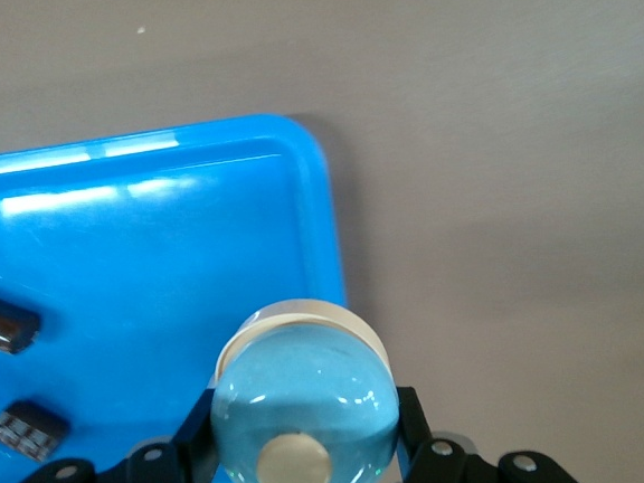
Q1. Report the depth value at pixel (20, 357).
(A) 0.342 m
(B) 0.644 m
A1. (A) 0.342 m

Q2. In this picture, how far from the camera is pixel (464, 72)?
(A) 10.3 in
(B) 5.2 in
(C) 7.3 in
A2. (A) 10.3 in

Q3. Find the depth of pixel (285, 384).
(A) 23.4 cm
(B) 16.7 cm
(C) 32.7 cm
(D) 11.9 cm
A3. (D) 11.9 cm

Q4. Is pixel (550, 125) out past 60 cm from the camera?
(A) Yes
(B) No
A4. (B) No

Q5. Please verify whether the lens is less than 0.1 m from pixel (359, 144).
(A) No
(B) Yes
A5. (A) No

